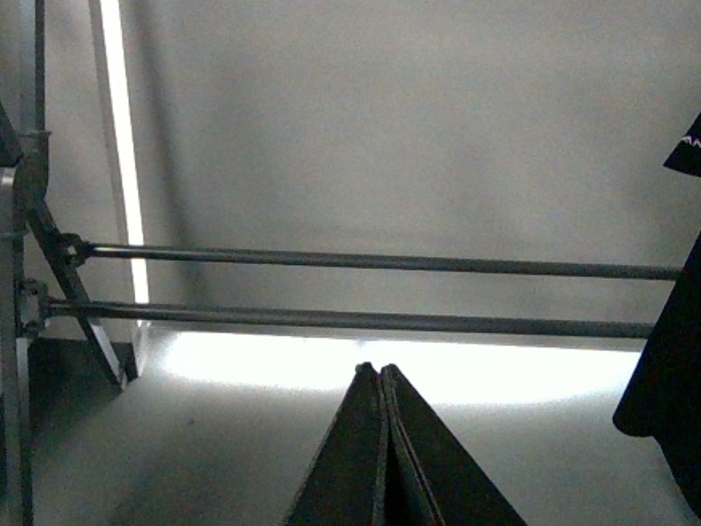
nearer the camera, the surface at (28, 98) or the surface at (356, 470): The surface at (356, 470).
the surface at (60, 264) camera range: 1093 mm.
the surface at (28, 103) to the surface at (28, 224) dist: 207 mm.
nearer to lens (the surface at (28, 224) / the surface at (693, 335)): The surface at (693, 335).
